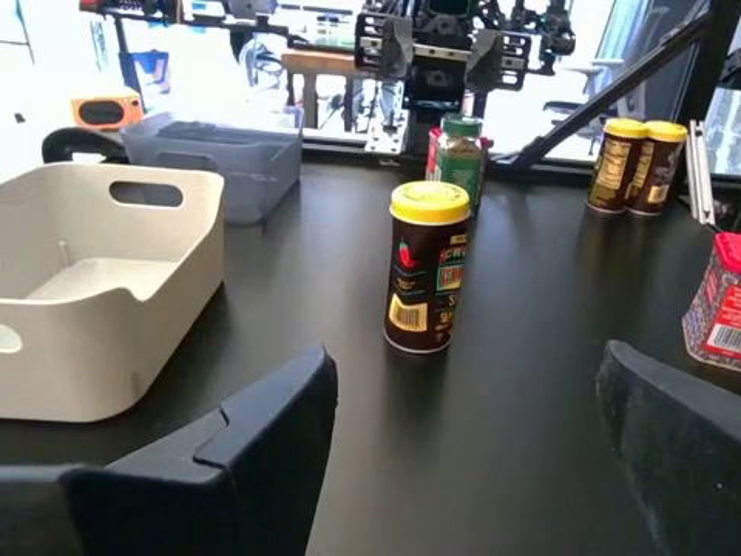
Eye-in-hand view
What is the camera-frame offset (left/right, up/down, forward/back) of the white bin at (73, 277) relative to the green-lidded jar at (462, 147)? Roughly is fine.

left by 13 inches; down by 6 inches; back by 5 inches

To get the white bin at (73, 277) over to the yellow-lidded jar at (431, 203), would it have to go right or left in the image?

right

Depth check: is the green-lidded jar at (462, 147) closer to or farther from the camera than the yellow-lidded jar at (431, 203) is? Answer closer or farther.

farther

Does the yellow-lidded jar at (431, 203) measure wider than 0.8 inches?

yes

